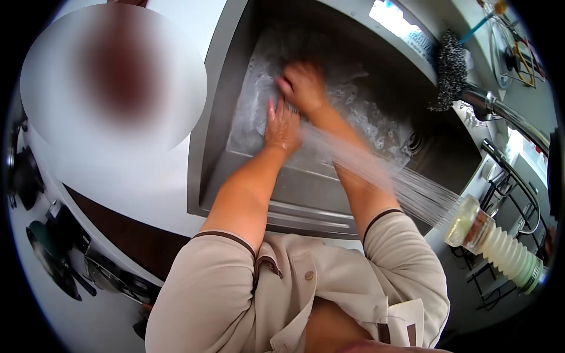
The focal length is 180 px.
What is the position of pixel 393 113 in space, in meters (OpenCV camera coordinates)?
(0.322, -0.183, 0.454)

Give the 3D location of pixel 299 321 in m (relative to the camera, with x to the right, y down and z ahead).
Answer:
(0.012, 0.135, 0.127)

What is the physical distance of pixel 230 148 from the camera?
1.558 feet

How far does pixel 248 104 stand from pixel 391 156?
48.6 centimetres

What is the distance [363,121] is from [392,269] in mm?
400

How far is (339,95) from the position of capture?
0.41 metres

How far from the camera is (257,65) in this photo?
35.0 centimetres

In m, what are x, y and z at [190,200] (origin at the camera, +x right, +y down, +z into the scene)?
(-0.172, 0.047, 0.294)

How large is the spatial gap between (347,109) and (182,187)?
42.2cm

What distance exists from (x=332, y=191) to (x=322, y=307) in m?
0.38

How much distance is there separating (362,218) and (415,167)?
0.49 m

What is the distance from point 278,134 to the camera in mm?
433

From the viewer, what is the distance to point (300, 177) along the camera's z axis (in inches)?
19.96

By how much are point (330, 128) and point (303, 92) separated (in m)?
0.09

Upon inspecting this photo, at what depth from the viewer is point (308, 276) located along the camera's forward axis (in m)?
0.19

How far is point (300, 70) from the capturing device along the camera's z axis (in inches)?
13.15

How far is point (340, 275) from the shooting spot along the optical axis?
187mm

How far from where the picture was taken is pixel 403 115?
1.508 ft
